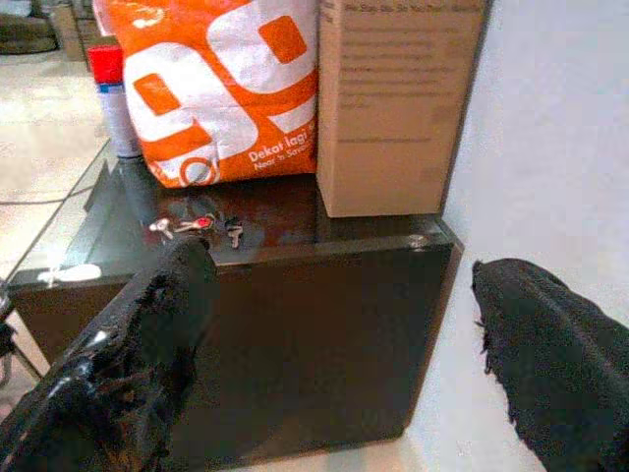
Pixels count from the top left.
Operator: From the camera, how far is the spot at pixel (423, 420)? I need it in millimeters. Number only.
Robot: 752
Operator: Depth of the spot at pixel (120, 319) from the viewer? I need it in millimeters. Number only.
Robot: 67
Operator: Is the spot at pixel (354, 49) or is the spot at pixel (290, 112) the farther one from the camera?
Robot: spot at pixel (290, 112)
Operator: Estimate the distance that separates the spot at pixel (354, 49) and the spot at pixel (120, 319). I need it in millimeters. Number only.
Robot: 445
